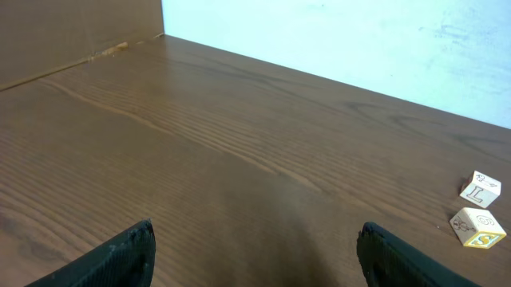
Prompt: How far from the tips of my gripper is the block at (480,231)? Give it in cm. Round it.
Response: 29 centimetres in a straight line.

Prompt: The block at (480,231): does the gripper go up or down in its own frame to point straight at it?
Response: You'd move down.

